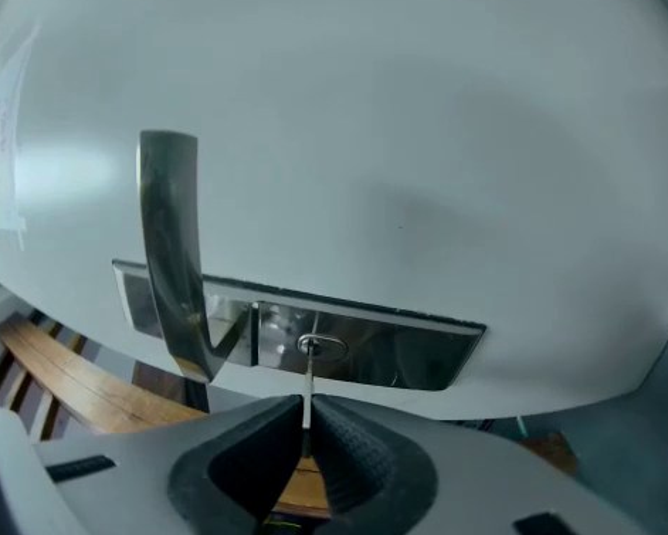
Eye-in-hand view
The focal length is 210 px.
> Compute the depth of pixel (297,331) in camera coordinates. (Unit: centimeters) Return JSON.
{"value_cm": 15.7}
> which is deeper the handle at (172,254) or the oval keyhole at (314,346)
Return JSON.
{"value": "oval keyhole"}
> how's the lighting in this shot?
it's fairly dim and cool-toned, with a soft bright glare on the left side of the pale surface.
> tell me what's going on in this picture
a gripper with dark textured fingers is holding a thin metal key up to the lock on a pale door, with some wooden slats visible below.
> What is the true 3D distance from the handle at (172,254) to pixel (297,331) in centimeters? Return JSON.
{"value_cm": 10.4}
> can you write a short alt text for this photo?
a gripper holds a key at the lock of a pale door with a shiny metal handle.
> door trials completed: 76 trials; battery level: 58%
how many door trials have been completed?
76 trials have been completed.
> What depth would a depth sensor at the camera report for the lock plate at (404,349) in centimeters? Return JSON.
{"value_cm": 16.4}
